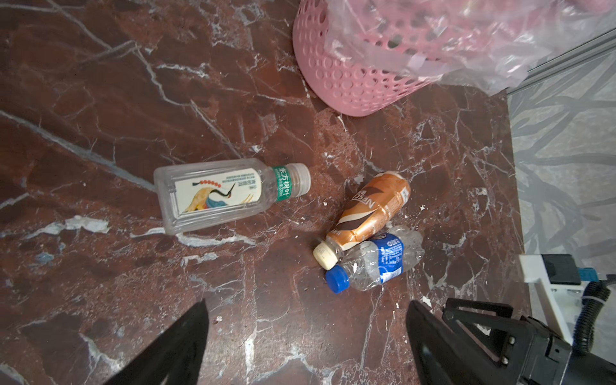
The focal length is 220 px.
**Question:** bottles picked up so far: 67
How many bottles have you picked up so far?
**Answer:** I have picked up 67 bottles so far.

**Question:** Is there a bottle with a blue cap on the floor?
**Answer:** Yes, there is a clear bottle with a blue cap on the floor.

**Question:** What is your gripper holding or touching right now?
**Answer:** My gripper doesn't appear to be holding or touching anything.

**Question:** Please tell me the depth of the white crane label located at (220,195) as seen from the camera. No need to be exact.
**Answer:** 8 inches

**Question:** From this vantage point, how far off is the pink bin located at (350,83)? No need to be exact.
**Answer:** 11 inches

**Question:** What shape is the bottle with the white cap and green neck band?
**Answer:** It has a boxy, squarish body that narrows to a short neck.

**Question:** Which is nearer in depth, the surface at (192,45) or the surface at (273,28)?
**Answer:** the surface at (192,45)

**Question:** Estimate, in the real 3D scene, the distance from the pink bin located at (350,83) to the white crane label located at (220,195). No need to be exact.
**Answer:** 8 inches

